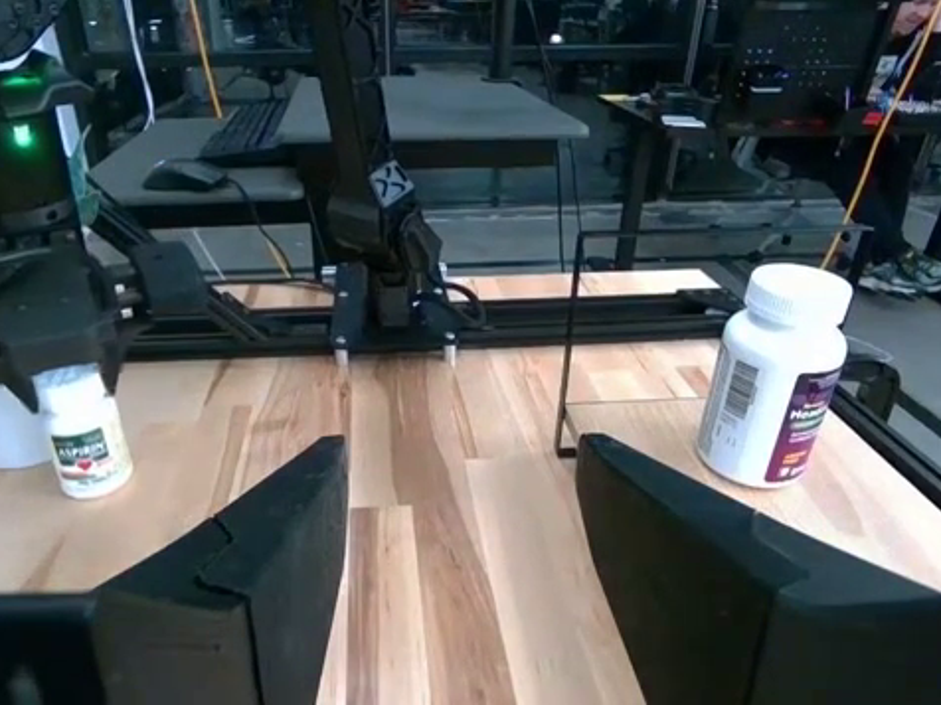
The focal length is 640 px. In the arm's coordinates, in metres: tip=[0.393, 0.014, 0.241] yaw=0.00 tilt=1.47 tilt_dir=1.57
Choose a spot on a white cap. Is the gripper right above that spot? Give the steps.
White cap: pixel (797, 293)
Going straight down, the gripper lands: below the image
Error right in the image ≈ 0.203 m
Error up in the image ≈ 0.243 m
Image right, in the arm's axes = (cos(yaw), sin(yaw)) = (cos(0.00), sin(0.00)) = (1.000, 0.000)
Image up, in the arm's axes = (-sin(yaw), cos(yaw)) = (0.000, 1.000)
Move = error right * image right + error up * image up = 0.203 * (1.000, 0.000) + 0.243 * (0.000, 1.000) = (0.203, 0.243) m
New position = tip + move = (0.393, 0.014) + (0.203, 0.243) = (0.596, 0.257) m
Distance to move = sqrt(0.203^2 + 0.243^2) = 0.317 m
Lined up (within 0.02 m)? 0.317 >= 0.02, so no
